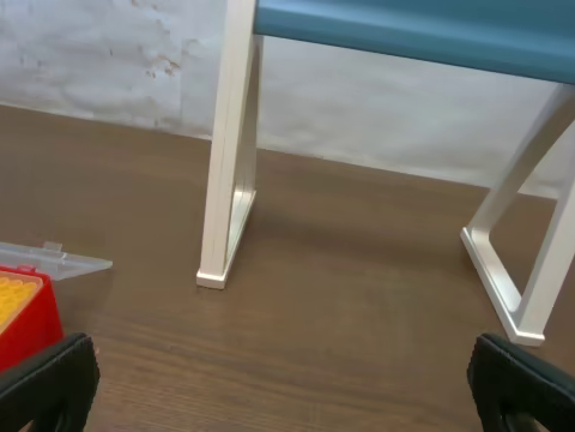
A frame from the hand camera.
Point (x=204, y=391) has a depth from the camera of 26.9cm.
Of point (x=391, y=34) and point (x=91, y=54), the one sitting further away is point (x=91, y=54).
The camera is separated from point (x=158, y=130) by 63.3cm.
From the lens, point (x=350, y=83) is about 57.2cm away.
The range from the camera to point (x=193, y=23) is 55.4cm.
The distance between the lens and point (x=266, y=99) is 59.4cm.
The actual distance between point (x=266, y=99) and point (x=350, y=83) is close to 12.6cm.
